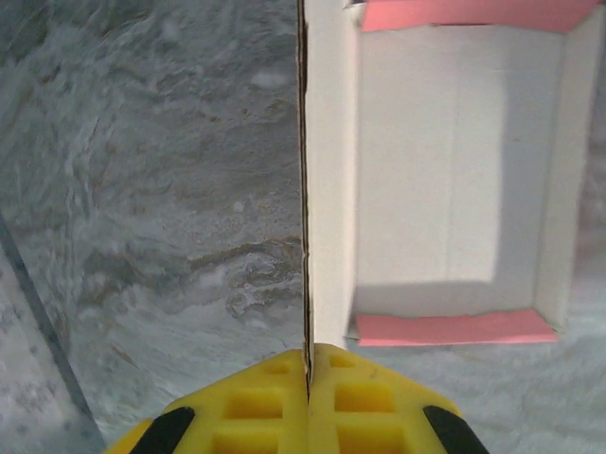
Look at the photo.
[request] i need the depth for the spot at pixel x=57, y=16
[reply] roughly 386 millimetres
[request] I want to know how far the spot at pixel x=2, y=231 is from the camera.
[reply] roughly 507 millimetres
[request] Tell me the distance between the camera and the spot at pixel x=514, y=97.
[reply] roughly 241 millimetres
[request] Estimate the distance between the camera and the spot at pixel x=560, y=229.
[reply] roughly 245 millimetres
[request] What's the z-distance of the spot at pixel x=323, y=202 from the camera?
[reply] roughly 271 millimetres
